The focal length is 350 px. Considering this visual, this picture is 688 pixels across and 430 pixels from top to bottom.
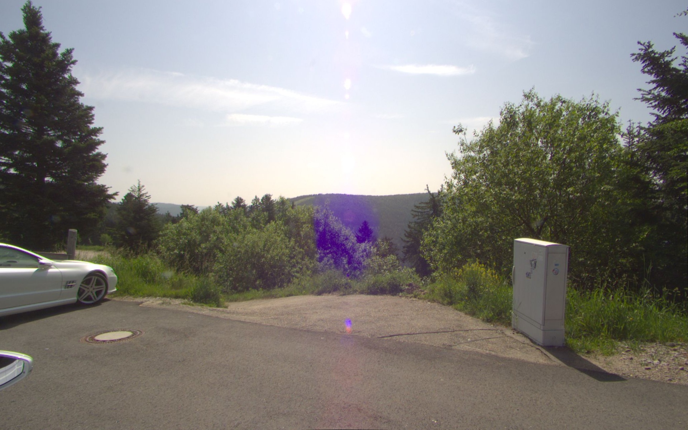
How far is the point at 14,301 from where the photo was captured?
5.53 metres

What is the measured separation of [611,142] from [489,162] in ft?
10.7

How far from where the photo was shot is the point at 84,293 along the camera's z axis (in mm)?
6924

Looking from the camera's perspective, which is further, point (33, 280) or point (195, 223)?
point (195, 223)

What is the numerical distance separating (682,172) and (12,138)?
2324 cm

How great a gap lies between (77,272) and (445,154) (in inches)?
463

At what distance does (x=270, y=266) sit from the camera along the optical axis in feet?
49.0

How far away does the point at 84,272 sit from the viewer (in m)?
6.84

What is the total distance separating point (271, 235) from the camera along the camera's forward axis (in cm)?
1723

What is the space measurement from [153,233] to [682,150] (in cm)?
3058

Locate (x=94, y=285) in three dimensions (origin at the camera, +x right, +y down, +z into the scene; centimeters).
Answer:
(-500, 122, 702)

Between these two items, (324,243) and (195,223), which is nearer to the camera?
(324,243)

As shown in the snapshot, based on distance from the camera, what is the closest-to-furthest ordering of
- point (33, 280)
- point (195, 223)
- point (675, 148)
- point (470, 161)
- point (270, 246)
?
point (33, 280) → point (675, 148) → point (470, 161) → point (270, 246) → point (195, 223)

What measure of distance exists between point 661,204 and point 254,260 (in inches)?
577

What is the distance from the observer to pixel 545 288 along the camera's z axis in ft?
15.1

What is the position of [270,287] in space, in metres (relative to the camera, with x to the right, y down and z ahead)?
(-3.37, 2.89, 16.03)

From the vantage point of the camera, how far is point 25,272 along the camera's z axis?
5714mm

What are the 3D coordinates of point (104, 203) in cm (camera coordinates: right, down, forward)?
(-1299, -94, 1905)

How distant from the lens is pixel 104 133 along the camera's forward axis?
18.5 metres

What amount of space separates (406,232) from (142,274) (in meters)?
50.9

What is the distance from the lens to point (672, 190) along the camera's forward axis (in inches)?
369

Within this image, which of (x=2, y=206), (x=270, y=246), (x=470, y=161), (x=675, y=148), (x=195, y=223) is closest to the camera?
(x=675, y=148)
